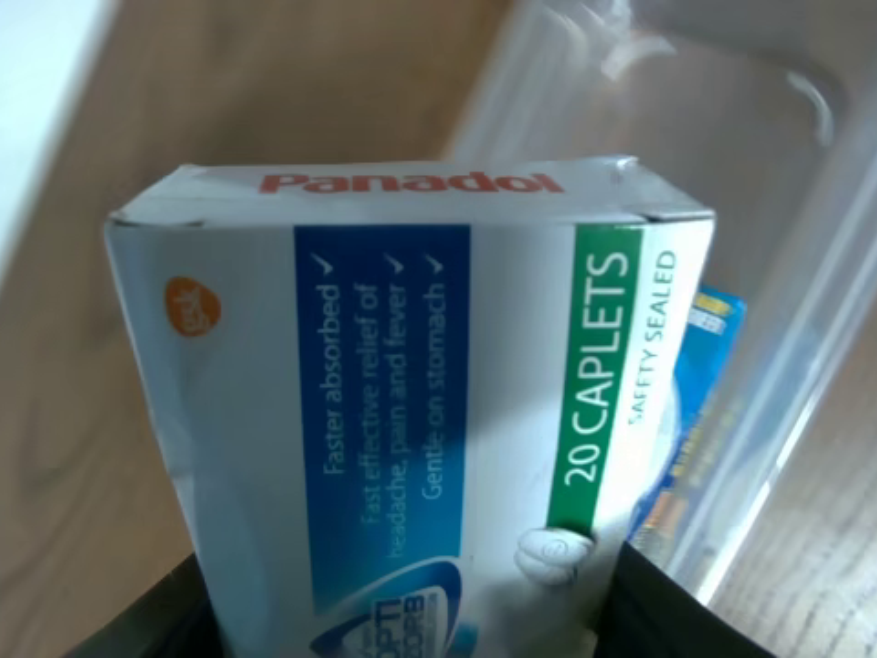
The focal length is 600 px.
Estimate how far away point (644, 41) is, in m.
0.282
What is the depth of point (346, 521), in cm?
6.2
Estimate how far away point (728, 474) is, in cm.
25.6
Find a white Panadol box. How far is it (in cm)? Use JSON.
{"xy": [406, 318], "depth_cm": 5.4}
